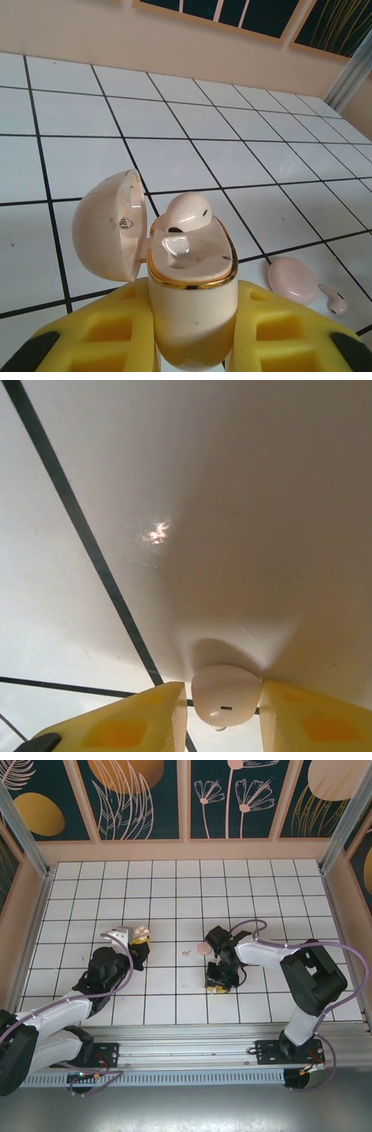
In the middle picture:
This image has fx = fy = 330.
Prompt: Quick check: the small pale earbud at [228, 702] wider than 0.7 cm?
Response: yes

Prompt: Estimate the camera's range to the small pale earbud at [228, 702]. Reply in plain English.
Response: In camera coordinates, the small pale earbud at [228, 702] has a depth of 8.5 cm.

